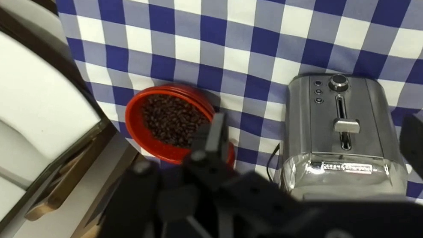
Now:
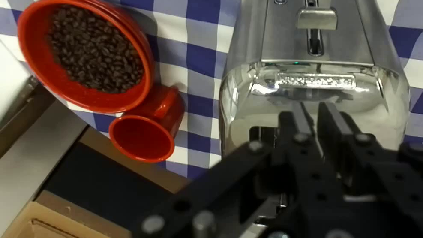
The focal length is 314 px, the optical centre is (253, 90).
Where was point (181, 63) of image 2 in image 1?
[235, 125]
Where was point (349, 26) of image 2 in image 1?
[367, 126]
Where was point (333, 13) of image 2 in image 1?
[357, 123]
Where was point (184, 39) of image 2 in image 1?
[240, 109]
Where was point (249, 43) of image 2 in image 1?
[301, 136]
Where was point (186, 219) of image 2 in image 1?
on the gripper
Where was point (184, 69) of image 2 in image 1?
[237, 129]
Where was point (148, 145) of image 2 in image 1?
hidden
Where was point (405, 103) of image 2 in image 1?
[404, 181]
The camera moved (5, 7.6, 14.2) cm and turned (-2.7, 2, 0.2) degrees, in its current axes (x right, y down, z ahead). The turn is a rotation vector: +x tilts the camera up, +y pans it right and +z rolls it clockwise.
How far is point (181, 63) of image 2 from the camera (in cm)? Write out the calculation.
Same point in image 1: (235, 125)
Lens distortion: small
With the camera's turn undone = (235, 125) rotated by (2.7, -2, -0.2) degrees = (224, 110)
Parallax in y = 110 - 63 = 47 px
Pixels from centre = 110 - 90 = 20 px
Depth = (focal length * move down - pixels from centre * move ahead) / parallax = (314 * 7.6 - 20 * 14.2) / 47 = (2386.4 - 284) / 47 = 2102.4 / 47 = 44.7 cm
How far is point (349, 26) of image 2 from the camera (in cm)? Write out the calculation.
Same point in image 1: (367, 126)
Lens distortion: small
With the camera's turn undone = (367, 126) rotated by (2.7, -2, -0.2) degrees = (354, 110)
Parallax in y = 110 - 26 = 84 px
Pixels from centre = 110 - 90 = 20 px
Depth = (focal length * move down - pixels from centre * move ahead) / parallax = (314 * 7.6 - 20 * 14.2) / 84 = (2386.4 - 284) / 84 = 2102.4 / 84 = 25.0 cm
